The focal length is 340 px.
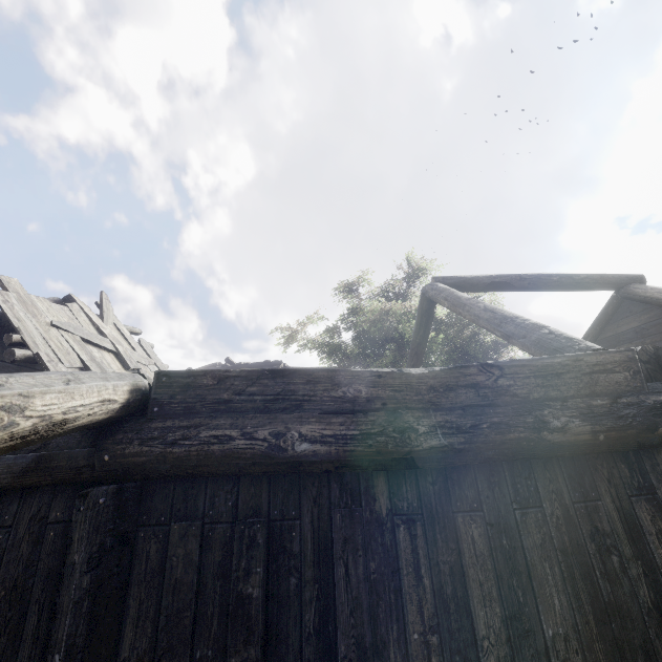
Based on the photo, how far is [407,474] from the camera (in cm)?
269

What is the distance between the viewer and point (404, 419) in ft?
9.11

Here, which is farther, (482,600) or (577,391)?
(577,391)

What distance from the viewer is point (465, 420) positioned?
2763mm

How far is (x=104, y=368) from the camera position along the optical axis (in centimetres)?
671

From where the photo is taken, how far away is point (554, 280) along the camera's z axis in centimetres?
835

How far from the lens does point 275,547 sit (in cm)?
247

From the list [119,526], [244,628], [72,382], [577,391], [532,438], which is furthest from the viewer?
[577,391]

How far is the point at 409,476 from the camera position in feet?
8.82

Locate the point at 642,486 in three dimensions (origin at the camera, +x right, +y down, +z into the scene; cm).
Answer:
(250, 125, 270)

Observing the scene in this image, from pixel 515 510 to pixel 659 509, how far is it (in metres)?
1.13

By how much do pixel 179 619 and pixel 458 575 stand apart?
1966 mm

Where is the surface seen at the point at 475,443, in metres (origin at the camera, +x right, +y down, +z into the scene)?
(1.16, 0.90, 2.69)

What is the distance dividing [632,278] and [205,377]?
33.4 feet

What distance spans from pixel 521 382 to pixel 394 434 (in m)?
1.25

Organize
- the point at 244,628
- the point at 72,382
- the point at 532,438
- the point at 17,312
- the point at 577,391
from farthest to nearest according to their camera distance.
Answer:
the point at 17,312 > the point at 577,391 > the point at 532,438 > the point at 244,628 > the point at 72,382

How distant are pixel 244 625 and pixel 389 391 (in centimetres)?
192

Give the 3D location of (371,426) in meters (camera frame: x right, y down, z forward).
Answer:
(0.33, 0.78, 2.72)

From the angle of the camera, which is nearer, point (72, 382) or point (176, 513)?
point (72, 382)

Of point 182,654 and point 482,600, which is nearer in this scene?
point 182,654

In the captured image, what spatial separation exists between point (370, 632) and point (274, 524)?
95 cm

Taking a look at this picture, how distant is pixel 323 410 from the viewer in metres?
2.83

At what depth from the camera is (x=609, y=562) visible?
2492 millimetres
